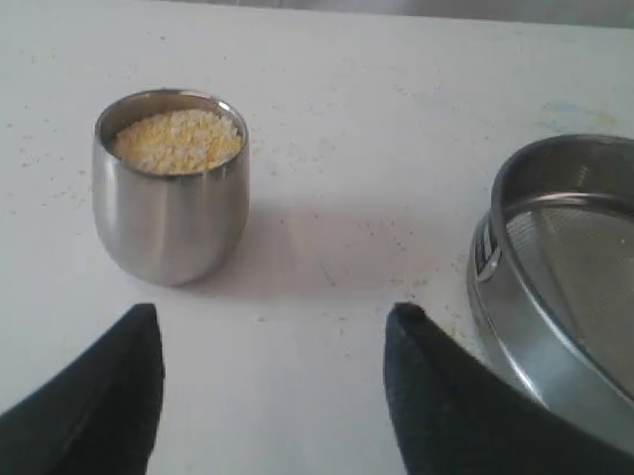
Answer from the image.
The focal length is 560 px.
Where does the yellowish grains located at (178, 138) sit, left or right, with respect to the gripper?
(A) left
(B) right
A

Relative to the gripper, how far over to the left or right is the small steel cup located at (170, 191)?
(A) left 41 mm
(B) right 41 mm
A

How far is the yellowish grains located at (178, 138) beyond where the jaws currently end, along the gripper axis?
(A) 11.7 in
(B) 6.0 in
B

